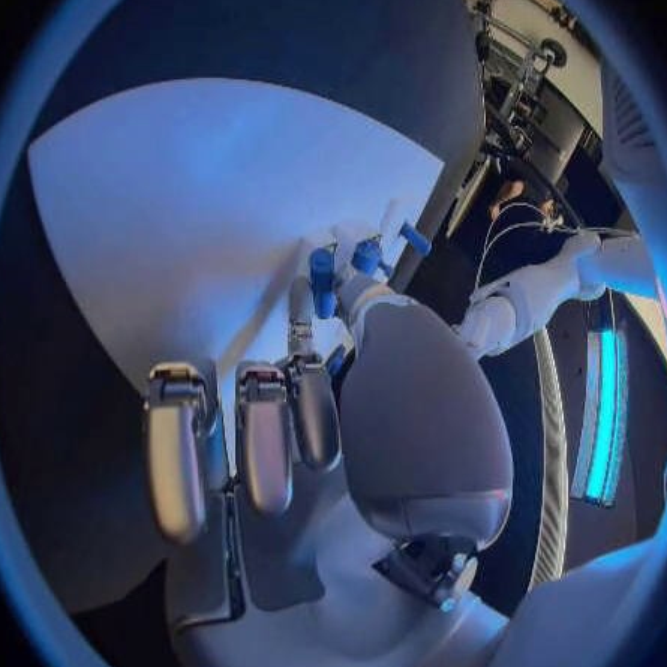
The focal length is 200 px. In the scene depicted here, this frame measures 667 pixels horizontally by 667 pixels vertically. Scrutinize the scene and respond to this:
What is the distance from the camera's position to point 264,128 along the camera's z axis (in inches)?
2.47

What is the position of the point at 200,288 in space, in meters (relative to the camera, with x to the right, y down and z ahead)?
(-0.063, -0.017, 0.082)

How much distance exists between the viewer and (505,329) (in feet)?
0.95

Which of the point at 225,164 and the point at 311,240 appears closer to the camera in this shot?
the point at 225,164

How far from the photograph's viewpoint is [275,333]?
15.9cm

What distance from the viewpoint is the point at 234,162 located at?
0.206ft

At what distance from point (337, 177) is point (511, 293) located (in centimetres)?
38.1

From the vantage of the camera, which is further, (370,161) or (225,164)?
(370,161)

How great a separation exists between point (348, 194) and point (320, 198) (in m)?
0.03

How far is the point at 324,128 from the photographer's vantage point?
8.2cm

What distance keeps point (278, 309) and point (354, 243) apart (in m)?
0.07

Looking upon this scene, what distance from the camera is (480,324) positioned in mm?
311

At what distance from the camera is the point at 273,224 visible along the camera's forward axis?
0.319 ft

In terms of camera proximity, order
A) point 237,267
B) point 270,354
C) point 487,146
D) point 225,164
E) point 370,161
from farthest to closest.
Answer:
point 487,146
point 270,354
point 370,161
point 237,267
point 225,164

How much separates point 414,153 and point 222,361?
22.6 centimetres

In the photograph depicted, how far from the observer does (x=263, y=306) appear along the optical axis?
0.13 m

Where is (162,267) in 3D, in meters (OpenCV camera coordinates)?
(-0.067, -0.021, 0.062)

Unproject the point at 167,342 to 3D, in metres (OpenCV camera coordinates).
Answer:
(-0.081, 0.003, 0.079)

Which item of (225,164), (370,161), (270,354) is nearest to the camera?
(225,164)

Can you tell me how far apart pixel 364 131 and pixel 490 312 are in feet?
1.13

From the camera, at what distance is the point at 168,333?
0.08 meters

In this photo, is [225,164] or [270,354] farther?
[270,354]

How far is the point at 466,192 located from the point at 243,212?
5.565 feet
